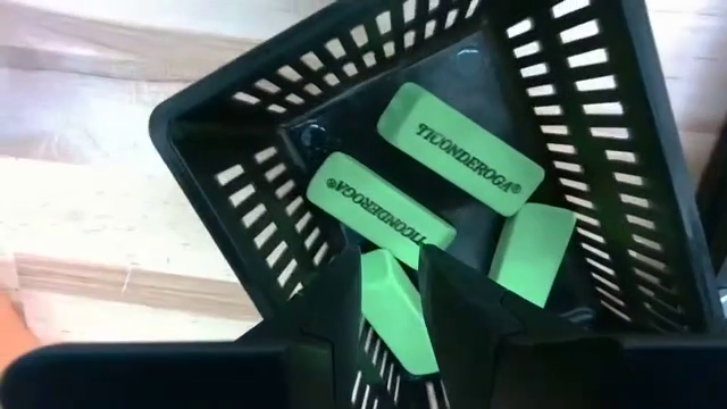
Input: how far in front of the tool tip is the green eraser, along the approach
Give it in inches.
Output: around 0.9 inches
Input: In the image, to point at the green eraser, up or down for the end effector?
Output: down
